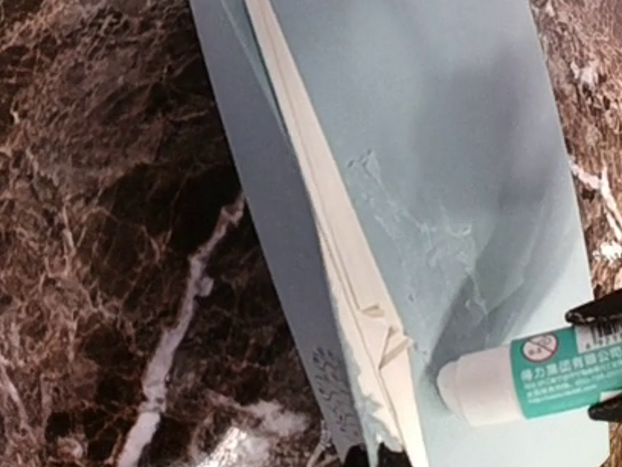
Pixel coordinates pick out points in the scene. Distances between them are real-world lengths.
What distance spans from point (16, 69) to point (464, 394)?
13.8 cm

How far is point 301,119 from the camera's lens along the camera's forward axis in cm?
12.2

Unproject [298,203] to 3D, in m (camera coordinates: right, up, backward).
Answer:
(-0.003, 0.007, -0.117)

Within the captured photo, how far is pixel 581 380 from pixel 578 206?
78mm

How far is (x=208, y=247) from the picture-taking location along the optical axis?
4.57 inches

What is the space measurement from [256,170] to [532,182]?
0.093 m

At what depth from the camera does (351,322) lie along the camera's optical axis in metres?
0.131

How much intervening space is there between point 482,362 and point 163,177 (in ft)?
0.311

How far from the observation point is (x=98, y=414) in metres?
0.106

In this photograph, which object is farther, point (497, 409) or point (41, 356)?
point (497, 409)

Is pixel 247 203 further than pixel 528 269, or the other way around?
pixel 528 269

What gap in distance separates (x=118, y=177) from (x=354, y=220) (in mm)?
57

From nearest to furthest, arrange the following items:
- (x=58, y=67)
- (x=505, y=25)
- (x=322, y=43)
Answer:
(x=58, y=67), (x=322, y=43), (x=505, y=25)

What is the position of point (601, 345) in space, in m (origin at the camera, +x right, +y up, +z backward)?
(0.072, -0.029, -0.115)

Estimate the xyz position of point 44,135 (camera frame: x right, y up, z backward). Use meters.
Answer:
(-0.056, 0.019, -0.099)

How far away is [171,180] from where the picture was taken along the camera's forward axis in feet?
0.366

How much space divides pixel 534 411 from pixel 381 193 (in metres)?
0.071

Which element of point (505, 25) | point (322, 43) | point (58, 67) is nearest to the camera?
point (58, 67)

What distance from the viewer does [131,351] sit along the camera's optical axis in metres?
0.109

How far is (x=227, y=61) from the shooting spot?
110 mm

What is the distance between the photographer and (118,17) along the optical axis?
0.103m

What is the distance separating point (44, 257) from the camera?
0.101m

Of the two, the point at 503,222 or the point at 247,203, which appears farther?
the point at 503,222
